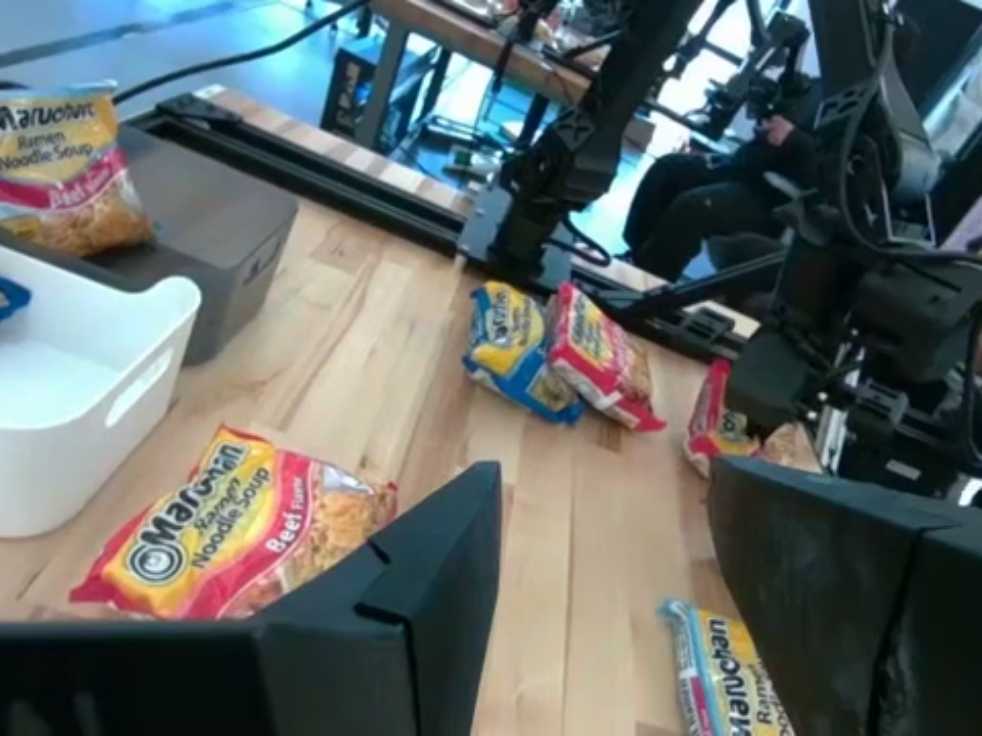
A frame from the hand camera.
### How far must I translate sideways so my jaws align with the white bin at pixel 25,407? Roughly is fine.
It comes to 11 inches to the left.

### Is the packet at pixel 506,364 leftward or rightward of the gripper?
Confirmed: left.

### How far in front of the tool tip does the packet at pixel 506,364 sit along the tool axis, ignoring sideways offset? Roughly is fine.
15 inches ahead.

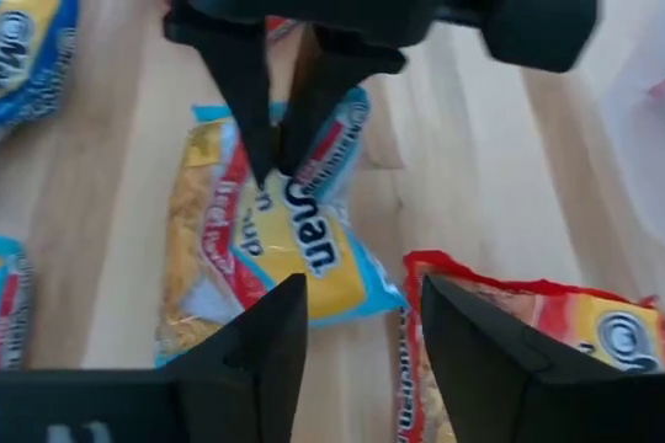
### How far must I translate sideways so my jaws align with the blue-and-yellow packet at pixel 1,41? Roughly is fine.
It comes to 8 inches to the left.

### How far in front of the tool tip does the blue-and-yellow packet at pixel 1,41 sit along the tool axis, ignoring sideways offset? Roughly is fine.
6 inches ahead.

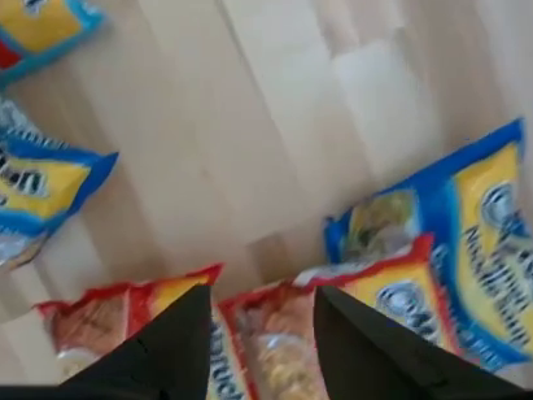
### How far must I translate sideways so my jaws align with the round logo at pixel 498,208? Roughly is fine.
It comes to 5 inches to the right.

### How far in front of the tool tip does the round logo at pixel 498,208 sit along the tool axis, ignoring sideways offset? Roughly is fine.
4 inches ahead.

